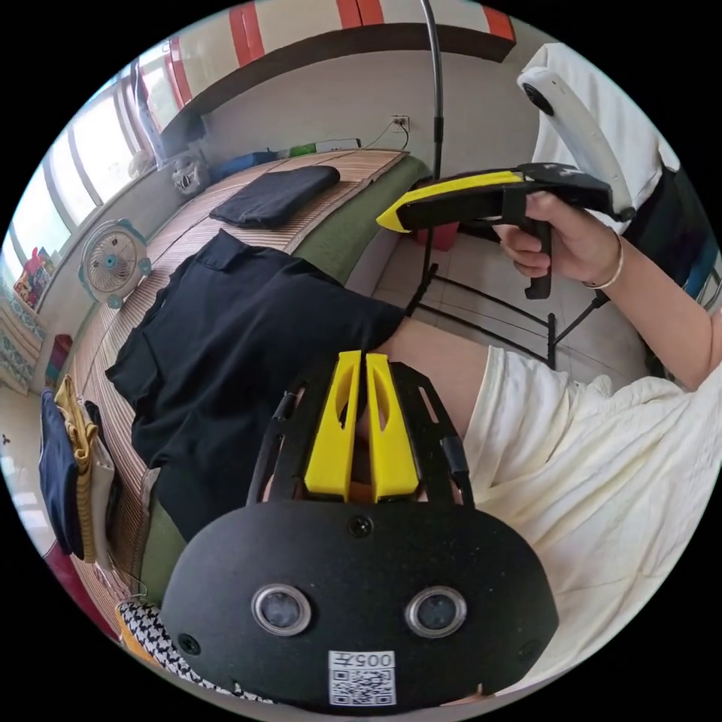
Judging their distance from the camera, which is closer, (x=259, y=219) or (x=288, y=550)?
(x=288, y=550)

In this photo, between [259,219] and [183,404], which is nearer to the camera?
[183,404]

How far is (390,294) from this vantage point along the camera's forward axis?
1123 millimetres

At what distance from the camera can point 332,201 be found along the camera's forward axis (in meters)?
0.54

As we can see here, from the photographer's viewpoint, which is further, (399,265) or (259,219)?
(399,265)

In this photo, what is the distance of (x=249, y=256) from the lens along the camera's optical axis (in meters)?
0.45

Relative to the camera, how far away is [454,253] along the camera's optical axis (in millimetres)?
1241

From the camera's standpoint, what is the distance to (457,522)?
0.153 ft

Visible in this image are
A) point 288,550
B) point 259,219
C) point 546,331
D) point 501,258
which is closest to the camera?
point 288,550

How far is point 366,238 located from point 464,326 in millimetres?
689

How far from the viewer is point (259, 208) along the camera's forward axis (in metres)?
0.50

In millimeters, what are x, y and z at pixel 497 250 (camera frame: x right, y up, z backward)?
(979, 855, -1244)

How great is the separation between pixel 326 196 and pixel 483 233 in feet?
4.48

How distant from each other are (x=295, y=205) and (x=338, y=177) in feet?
0.84

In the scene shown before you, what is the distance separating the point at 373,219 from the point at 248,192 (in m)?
0.52

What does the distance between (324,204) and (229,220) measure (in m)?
0.32

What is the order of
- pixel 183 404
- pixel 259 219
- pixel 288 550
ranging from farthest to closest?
pixel 259 219 → pixel 183 404 → pixel 288 550

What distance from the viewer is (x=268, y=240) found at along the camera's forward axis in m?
0.48

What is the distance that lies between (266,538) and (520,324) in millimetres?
1370

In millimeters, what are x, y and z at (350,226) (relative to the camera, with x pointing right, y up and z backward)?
(-42, 413, -547)

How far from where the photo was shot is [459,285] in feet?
3.66

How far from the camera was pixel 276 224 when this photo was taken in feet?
1.57

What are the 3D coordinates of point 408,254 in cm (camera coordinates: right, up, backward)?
(28.0, 72.3, -123.9)
